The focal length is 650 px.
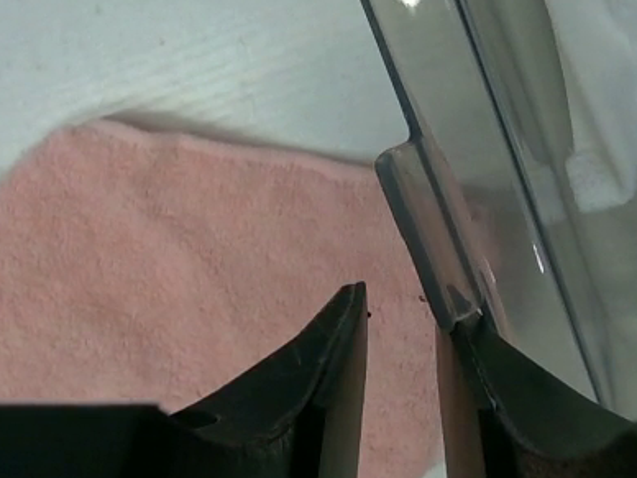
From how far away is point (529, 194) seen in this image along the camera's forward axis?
20.6 cm

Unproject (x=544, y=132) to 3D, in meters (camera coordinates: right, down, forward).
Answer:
(0.071, -0.034, 0.196)

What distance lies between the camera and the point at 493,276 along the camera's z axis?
220 millimetres

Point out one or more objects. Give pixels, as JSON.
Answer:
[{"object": "clear bin", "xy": [434, 115]}]

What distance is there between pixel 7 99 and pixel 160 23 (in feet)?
0.219

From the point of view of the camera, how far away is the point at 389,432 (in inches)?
9.62

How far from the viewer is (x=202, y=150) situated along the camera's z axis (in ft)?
0.748

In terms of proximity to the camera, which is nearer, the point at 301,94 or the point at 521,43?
the point at 521,43

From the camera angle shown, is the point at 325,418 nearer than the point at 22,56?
Yes

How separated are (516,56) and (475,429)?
0.141 m

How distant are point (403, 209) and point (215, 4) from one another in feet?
0.411

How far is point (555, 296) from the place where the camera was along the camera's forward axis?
0.214m

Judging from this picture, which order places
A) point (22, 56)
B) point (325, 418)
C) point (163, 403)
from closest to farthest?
point (325, 418), point (22, 56), point (163, 403)

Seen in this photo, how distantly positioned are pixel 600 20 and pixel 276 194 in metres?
0.118

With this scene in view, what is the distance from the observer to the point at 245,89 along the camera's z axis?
0.710 feet

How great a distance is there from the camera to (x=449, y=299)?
4.74 inches

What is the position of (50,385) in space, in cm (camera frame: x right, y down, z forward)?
(-10.9, 6.0, 28.1)

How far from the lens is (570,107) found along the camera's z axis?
0.184m
